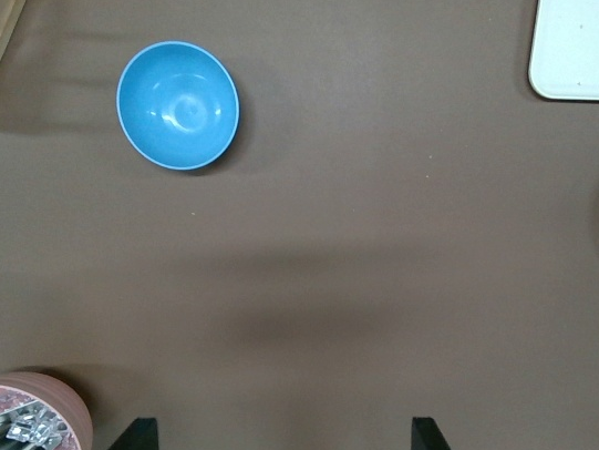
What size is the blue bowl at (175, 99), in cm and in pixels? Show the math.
Physical size ≈ 13.3 cm
Edge pixels: (135, 147), (220, 63)
Apparent size = sqrt((220 - 135)^2 + (147 - 63)^2) = 120 px
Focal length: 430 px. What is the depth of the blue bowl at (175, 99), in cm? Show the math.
Depth = focal length * physical size / apparent size = 430 * 13.3 / 120 = 47.7 cm
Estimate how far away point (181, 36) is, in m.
0.497
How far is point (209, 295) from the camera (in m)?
0.578
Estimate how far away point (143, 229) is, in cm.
55.4
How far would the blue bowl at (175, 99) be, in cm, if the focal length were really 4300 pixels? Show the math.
Depth = focal length * physical size / apparent size = 4300 * 13.3 / 120 = 476.6 cm
